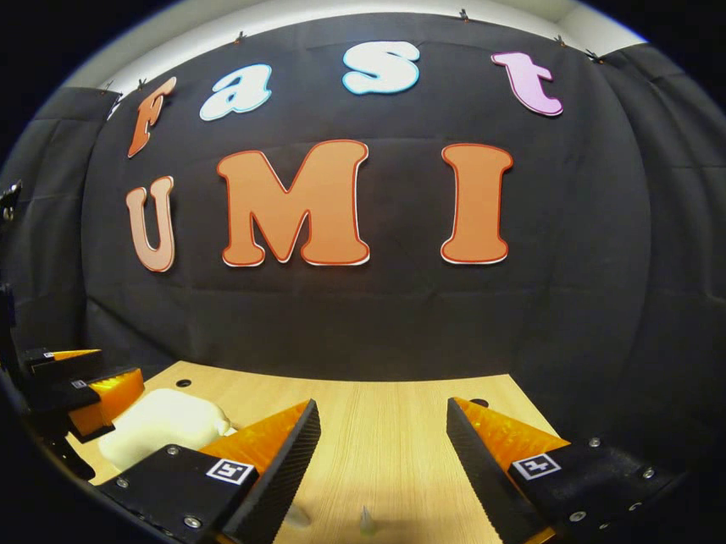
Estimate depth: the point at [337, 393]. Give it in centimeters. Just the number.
65.0

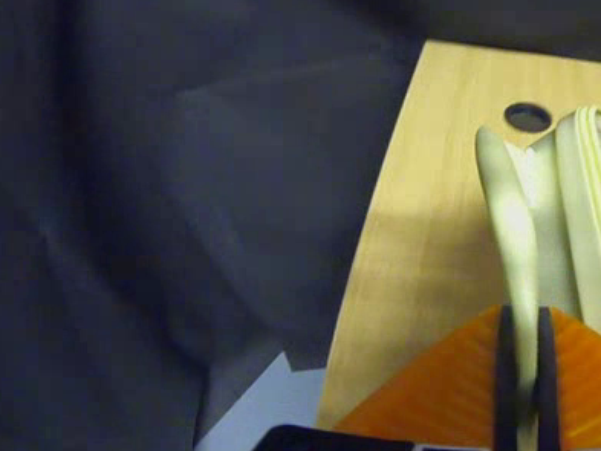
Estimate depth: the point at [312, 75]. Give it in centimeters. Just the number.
59.3

